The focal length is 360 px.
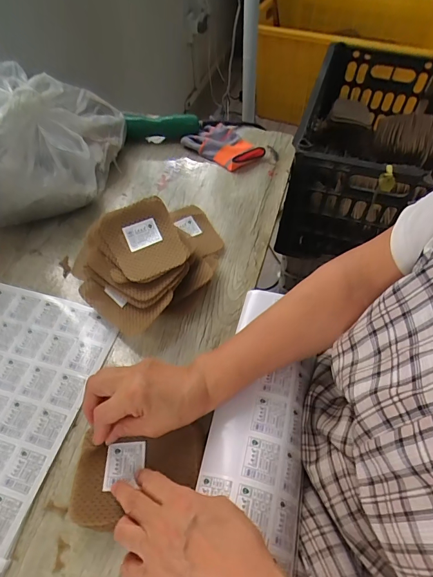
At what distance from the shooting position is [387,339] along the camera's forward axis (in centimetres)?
28.5

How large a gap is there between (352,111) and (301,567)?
38.33 inches

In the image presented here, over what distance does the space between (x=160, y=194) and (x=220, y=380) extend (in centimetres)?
39.5

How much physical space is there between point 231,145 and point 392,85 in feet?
1.703

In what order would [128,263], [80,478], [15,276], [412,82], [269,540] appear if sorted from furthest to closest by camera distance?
[412,82]
[15,276]
[128,263]
[80,478]
[269,540]

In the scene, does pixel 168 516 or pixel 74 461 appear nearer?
pixel 168 516

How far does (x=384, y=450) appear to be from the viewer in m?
0.245

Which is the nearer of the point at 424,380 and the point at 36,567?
the point at 424,380

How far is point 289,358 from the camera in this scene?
39.1cm

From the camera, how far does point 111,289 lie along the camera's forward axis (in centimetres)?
48.1

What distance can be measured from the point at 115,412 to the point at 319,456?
21.6cm

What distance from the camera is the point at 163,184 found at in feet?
2.199

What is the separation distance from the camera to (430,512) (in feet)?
0.697

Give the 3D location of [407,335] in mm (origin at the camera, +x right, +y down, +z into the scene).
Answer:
(141, 35, 268)

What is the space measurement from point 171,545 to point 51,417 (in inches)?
8.68

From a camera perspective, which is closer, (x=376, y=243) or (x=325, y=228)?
(x=376, y=243)

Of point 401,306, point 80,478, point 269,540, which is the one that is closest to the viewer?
point 401,306

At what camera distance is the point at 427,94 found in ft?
3.010

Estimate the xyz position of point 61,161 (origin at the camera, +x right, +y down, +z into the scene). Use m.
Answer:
(-0.244, -0.200, 0.571)

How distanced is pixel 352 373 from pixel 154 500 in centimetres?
19.9

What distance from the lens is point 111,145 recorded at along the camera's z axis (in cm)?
66.2

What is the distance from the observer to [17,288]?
54.2cm

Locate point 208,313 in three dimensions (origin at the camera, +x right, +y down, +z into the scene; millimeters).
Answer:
(-11, 35, 502)
